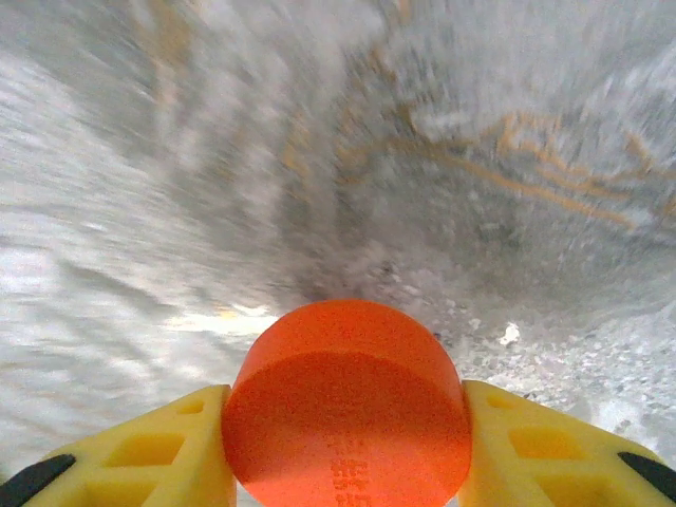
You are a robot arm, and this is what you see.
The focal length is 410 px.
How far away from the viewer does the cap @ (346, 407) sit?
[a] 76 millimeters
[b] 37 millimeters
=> [a]
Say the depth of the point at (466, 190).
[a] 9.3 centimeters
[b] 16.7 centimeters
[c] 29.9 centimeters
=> [a]
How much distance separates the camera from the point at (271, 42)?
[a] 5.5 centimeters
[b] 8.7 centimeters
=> [b]
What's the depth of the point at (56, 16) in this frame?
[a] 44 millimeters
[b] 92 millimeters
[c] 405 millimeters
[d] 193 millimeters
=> [b]
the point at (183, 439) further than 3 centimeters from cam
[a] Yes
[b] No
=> [a]
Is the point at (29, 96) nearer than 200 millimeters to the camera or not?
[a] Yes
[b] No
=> [a]
